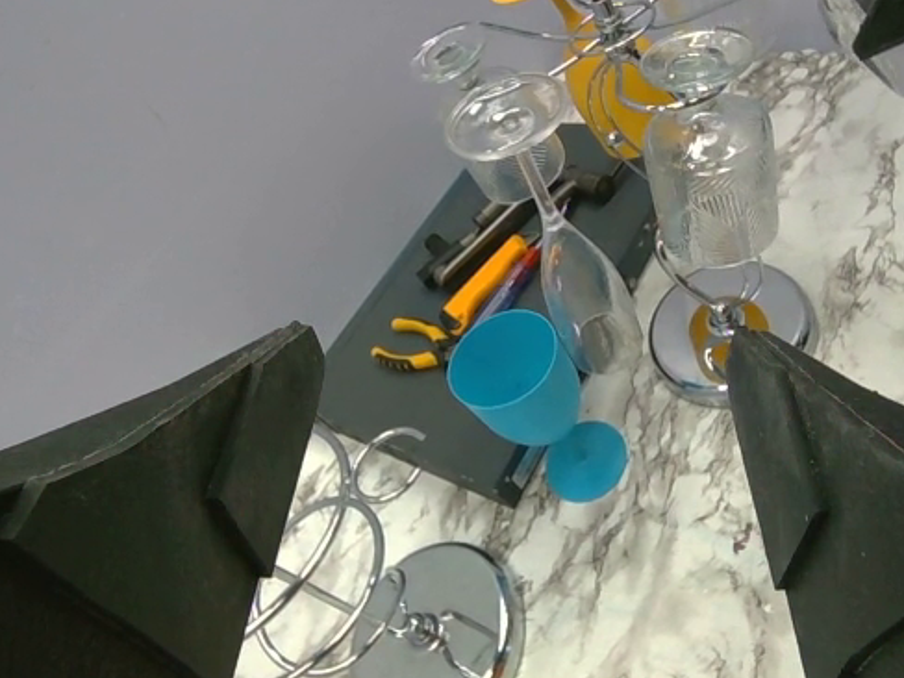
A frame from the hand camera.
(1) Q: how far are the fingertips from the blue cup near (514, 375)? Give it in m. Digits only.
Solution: 0.421
